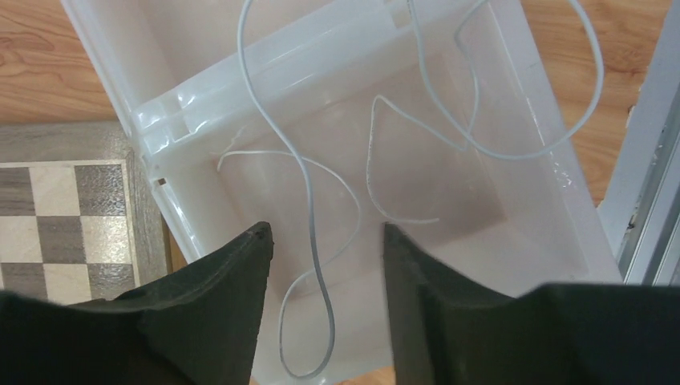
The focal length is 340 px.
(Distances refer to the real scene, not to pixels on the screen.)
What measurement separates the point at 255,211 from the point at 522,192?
14.5cm

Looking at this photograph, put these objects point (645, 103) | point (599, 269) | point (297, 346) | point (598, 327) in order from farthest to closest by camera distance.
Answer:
point (645, 103) → point (297, 346) → point (599, 269) → point (598, 327)

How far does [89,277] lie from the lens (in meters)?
0.209

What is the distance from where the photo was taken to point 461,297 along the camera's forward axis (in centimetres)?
6.8

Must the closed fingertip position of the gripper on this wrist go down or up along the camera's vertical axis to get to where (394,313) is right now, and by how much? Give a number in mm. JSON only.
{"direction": "down", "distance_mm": 22}

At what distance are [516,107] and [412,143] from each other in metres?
0.079

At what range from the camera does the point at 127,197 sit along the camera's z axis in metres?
0.198

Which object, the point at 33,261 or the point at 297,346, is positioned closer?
the point at 297,346

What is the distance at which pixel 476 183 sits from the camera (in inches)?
7.53

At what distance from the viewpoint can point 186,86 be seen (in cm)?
12.7

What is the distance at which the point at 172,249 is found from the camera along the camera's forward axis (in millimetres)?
201

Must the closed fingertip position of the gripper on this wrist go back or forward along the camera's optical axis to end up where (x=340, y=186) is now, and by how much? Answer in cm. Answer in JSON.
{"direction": "forward", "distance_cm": 5.2}

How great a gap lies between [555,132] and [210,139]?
0.428ft

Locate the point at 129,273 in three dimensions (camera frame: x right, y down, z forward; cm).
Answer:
(-12.4, 4.9, 20.4)

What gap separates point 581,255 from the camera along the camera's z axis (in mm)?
116

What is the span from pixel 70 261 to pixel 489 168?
254 millimetres

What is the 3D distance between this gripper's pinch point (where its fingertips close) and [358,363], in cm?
5.4

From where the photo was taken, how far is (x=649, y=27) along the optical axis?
0.565ft

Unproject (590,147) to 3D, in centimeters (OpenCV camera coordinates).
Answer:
(13.7, -2.3, 18.3)

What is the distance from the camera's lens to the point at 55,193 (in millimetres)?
204

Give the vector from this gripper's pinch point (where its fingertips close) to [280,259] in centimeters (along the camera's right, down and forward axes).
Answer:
(-2.9, 2.5, 6.5)

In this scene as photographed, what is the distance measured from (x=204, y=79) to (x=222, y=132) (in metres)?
0.024

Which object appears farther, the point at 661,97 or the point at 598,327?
the point at 661,97

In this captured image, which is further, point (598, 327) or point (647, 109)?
point (647, 109)

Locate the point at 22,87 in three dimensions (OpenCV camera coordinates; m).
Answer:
(-0.207, -0.068, 0.225)

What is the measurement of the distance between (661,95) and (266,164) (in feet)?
0.745

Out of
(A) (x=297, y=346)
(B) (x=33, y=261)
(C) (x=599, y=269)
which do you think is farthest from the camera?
(B) (x=33, y=261)
